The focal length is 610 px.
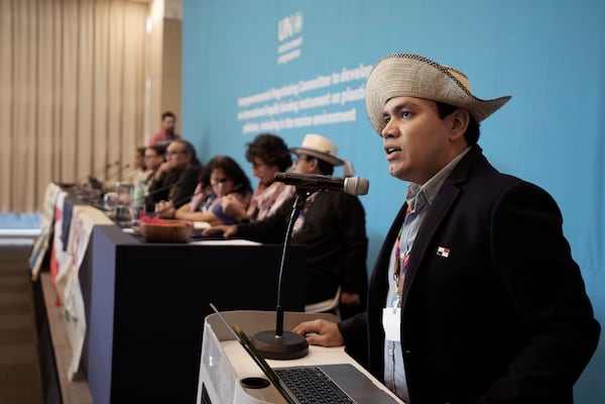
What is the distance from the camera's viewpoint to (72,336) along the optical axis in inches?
124

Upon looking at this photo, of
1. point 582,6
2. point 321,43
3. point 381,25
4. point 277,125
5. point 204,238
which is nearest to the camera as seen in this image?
point 582,6

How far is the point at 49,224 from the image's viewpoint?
16.8 feet

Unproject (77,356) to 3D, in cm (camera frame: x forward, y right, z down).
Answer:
(272, -101, 69)

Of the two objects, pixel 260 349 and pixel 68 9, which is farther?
pixel 68 9

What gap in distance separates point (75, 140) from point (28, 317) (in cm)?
475

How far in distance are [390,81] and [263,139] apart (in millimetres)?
2168

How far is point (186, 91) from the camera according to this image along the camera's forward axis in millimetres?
6984

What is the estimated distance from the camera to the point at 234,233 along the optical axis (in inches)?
99.7

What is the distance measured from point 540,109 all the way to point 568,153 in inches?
7.6

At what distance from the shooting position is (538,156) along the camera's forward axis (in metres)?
2.00

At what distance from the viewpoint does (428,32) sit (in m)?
2.61

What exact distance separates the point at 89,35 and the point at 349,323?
7.94 meters

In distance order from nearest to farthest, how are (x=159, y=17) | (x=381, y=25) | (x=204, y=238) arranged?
(x=204, y=238)
(x=381, y=25)
(x=159, y=17)

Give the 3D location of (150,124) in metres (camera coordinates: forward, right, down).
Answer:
(8.20, -2.06, -1.05)

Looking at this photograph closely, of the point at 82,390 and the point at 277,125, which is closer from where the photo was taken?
the point at 82,390

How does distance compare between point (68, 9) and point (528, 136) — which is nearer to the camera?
point (528, 136)

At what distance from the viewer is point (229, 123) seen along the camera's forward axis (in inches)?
218

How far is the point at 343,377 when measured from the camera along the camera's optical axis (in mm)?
1122

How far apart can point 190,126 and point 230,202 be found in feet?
12.8

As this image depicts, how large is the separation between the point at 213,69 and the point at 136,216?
3230mm

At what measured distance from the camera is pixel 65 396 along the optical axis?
253 centimetres

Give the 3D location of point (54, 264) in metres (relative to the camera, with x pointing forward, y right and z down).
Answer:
(4.60, -1.88, 0.47)
